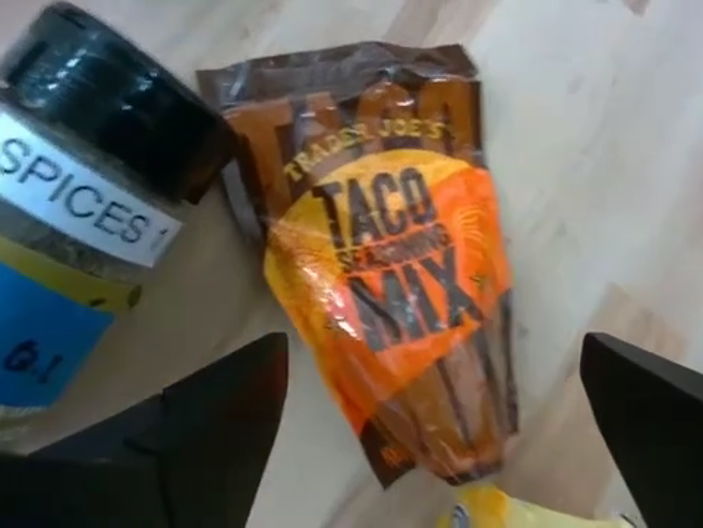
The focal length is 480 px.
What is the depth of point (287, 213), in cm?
12.6
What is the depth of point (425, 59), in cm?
14.2
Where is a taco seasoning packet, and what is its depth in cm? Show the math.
Location: (363, 189)
Edges: (269, 285), (503, 247)
Span in pixels = sqrt((503 - 269)^2 + (285 - 247)^2) = 237 px
Real span: about 6.7 cm
Distance from the camera = focal length * real span / span in pixels = 480 * 6.7 / 237 = 13.6 cm
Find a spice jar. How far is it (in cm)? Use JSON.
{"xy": [73, 166], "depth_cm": 8.4}
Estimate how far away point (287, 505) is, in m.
0.142
